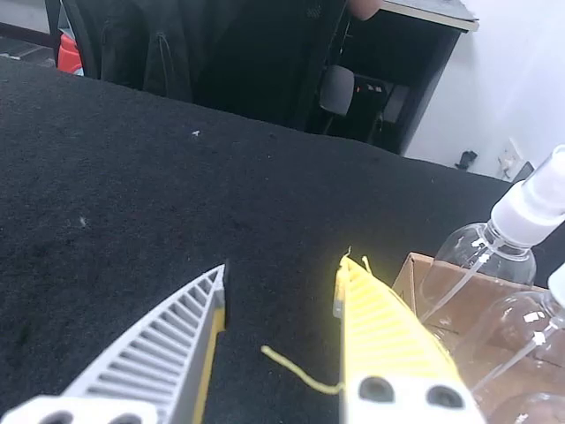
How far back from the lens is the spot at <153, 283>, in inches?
Estimated at 12.3 inches.
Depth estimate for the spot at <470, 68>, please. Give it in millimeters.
Its depth is about 1631 millimeters.
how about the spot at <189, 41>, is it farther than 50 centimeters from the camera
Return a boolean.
True
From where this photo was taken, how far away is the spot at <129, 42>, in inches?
Depth: 25.5 inches.
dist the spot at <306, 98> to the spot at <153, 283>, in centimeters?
They're about 52.4 centimeters apart.
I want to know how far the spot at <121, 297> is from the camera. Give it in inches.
11.7 inches or so.
